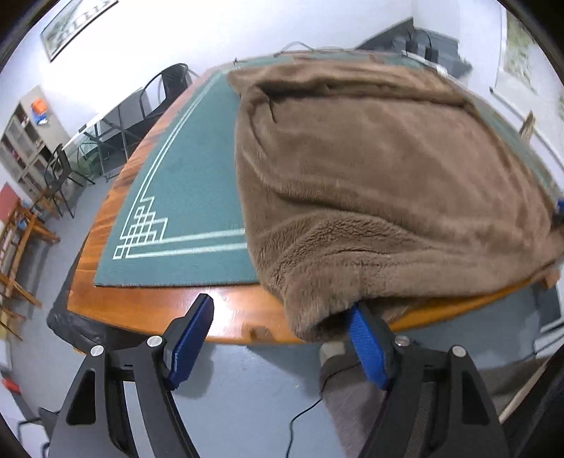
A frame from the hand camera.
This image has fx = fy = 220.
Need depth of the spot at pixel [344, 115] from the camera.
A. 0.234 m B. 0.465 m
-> A
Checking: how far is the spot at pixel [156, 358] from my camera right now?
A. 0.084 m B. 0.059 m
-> B
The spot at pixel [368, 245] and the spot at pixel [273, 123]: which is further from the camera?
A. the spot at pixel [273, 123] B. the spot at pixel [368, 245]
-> A
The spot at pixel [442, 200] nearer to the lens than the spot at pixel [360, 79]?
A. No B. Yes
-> B
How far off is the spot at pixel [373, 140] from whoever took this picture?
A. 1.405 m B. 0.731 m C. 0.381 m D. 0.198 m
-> D
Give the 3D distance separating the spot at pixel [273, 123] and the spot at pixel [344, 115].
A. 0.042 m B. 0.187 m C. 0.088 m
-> C
